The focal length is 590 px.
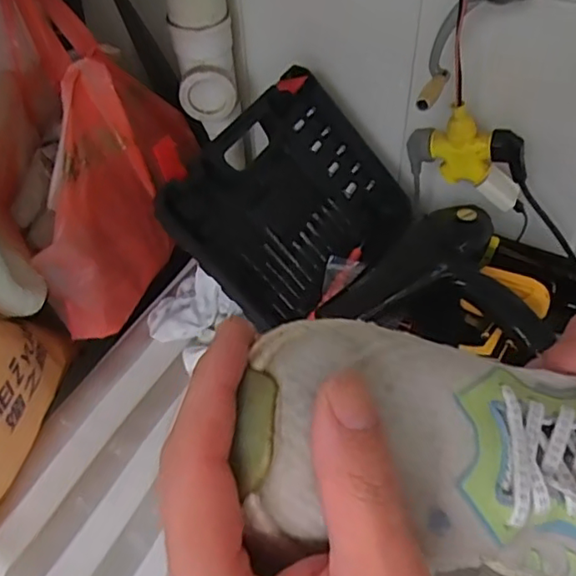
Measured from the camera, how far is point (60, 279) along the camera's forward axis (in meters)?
0.640

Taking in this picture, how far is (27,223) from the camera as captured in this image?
2.130ft

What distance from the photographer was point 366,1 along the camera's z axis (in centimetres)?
71.7

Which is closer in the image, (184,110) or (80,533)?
(80,533)

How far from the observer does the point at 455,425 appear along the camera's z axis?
8.77 inches

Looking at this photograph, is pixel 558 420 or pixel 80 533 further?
pixel 80 533

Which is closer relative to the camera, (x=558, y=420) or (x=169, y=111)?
(x=558, y=420)

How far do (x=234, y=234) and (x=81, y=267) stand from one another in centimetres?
16.7

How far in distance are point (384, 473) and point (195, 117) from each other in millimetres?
689

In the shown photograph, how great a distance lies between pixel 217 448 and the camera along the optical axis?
182mm

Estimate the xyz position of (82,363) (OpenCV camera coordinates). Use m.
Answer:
(-0.274, 0.101, 0.800)

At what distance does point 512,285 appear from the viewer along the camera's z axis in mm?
648

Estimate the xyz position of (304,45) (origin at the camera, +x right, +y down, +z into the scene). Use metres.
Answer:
(0.024, -0.357, 0.861)

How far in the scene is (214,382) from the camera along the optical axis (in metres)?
0.193

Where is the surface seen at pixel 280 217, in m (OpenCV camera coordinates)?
(-0.009, -0.082, 0.684)

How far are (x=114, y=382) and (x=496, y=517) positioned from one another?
20.51 inches

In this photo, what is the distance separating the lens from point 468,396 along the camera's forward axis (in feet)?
0.764

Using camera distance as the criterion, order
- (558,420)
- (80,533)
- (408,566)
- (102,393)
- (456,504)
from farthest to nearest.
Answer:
(102,393), (80,533), (558,420), (456,504), (408,566)

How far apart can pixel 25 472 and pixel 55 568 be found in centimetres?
10.3

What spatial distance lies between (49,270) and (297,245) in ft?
0.894

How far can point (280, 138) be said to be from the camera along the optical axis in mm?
708

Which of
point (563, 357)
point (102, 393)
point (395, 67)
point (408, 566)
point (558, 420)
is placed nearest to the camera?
point (408, 566)

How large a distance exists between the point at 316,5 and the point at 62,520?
2.220 feet
